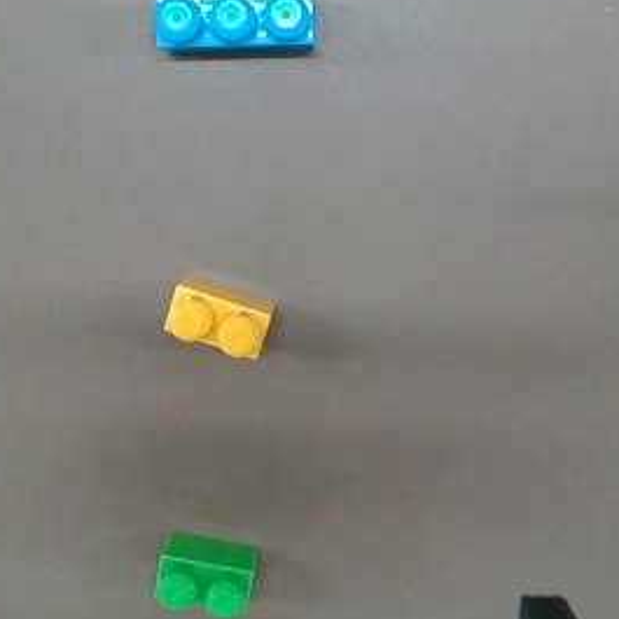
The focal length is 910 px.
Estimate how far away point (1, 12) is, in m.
0.571
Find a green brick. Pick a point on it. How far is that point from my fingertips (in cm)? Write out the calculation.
Where the fingertips would meet: pixel (256, 614), depth ≈ 16.4 cm
Green brick: pixel (204, 571), depth ≈ 59.6 cm
Forward = object depth − fingertip depth = 59.6 − 16.4 = 43.2 cm
Right of the fingertips ≈ -6.1 cm
Down from the fingertips ≈ 13.5 cm
Total distance = √(forward² + right² + down²) = √(43.2² + (-6.1)² + 13.5²) = 45.7 cm
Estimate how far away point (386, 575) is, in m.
0.639
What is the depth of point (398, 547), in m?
0.635
